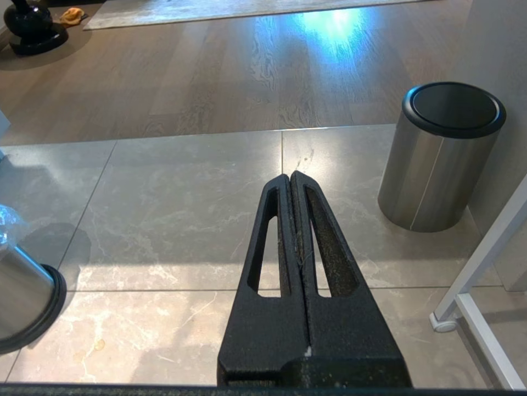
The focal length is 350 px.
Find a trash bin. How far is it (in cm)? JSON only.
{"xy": [452, 117], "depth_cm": 72.1}
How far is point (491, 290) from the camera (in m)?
0.783
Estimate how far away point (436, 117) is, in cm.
72.9
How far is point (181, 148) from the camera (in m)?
1.173
